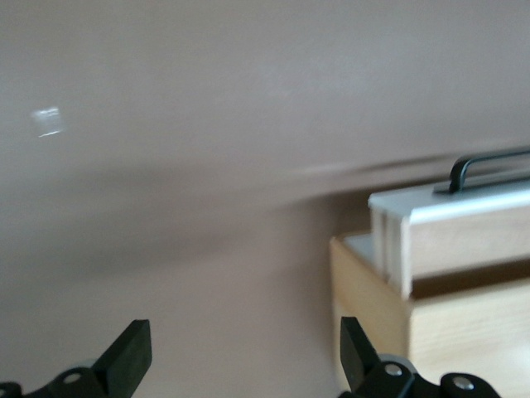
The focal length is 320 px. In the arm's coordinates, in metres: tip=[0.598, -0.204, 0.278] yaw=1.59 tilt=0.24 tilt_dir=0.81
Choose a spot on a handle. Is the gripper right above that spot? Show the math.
Handle: pixel (460, 166)
Spot straight below the gripper: (224, 197)
Offset right in the picture ≈ 0.231 m
Offset up in the picture ≈ 0.052 m
Picture right, in the arm's axes = (cos(yaw), sin(yaw)) = (cos(1.59), sin(1.59)) = (-0.019, 1.000)
Picture up, in the arm's axes = (-sin(yaw), cos(yaw)) = (-1.000, -0.019)
Move = offset right * picture right + offset up * picture up = 0.231 * (-0.019, 1.000) + 0.052 * (-1.000, -0.019) = (-0.056, 0.230) m
Goal = tip + move = (0.598, -0.204) + (-0.056, 0.230) = (0.542, 0.026) m
Distance to move = sqrt((-0.056)^2 + 0.230^2) = 0.237 m
Lined up (within 0.02 m)? 0.237 >= 0.02, so no
